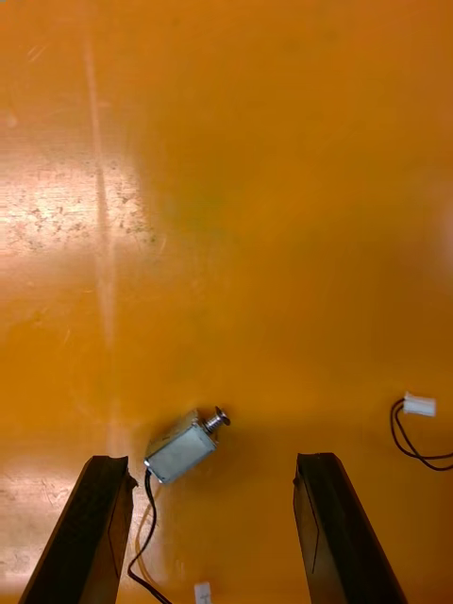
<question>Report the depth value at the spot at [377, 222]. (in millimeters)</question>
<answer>About 110 mm.</answer>
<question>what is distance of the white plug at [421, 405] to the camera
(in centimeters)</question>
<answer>About 11.2 cm.</answer>
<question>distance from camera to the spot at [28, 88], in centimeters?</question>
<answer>About 10.6 cm.</answer>
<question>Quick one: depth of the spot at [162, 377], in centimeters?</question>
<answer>About 11.9 cm.</answer>
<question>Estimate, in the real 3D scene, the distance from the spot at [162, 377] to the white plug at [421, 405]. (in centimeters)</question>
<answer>About 8.0 cm.</answer>
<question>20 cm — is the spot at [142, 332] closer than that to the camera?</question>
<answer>Yes.</answer>
